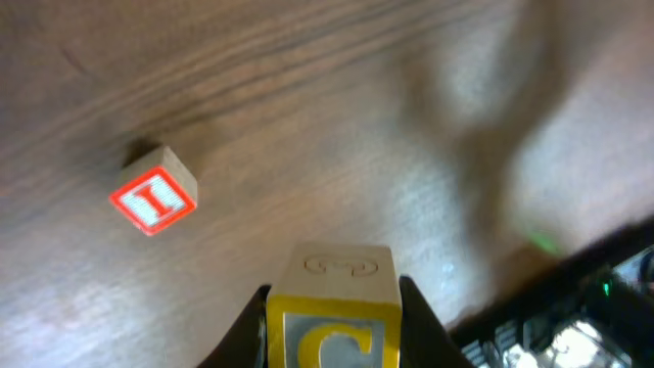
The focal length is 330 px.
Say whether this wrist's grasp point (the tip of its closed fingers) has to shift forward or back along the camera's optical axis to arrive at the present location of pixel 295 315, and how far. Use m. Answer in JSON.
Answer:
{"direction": "back", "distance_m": 0.021}

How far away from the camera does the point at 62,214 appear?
0.605 ft

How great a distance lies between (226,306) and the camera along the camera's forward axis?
0.250 meters

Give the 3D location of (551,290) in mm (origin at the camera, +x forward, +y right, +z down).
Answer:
(376, 256, 122)

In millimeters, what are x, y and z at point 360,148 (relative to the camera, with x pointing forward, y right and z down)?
(227, 22, -24)

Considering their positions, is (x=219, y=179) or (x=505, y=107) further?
(x=505, y=107)

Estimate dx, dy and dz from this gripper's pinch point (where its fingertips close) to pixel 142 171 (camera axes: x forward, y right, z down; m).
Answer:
(0.070, -0.092, -0.040)

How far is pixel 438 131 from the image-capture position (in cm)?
24.2

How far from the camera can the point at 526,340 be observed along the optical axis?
1.197ft

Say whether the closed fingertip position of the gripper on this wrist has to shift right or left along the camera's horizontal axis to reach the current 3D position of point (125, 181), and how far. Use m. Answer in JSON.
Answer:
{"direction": "left", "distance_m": 0.101}

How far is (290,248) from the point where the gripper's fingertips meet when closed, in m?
0.153

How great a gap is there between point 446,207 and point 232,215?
17.2cm

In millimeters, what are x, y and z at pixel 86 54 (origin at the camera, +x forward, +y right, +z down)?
(157, -115, -62)

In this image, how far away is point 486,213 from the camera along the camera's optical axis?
0.977 feet

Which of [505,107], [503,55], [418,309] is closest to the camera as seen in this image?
[418,309]

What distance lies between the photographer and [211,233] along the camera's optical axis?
0.219 metres

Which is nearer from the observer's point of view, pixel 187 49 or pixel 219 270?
pixel 187 49

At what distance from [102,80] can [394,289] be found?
0.171 meters

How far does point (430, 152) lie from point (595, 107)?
6.41 inches

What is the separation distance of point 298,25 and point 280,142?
0.068 m

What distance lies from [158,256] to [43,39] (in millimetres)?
131

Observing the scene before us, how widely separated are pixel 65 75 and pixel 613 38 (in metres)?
0.366

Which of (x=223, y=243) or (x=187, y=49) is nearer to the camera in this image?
(x=187, y=49)

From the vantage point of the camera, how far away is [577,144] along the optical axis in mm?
296

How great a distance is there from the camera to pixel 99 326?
0.223m

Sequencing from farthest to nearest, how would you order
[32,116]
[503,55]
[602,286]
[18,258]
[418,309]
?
[602,286], [503,55], [18,258], [32,116], [418,309]

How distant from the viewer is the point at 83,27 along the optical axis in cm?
15.2
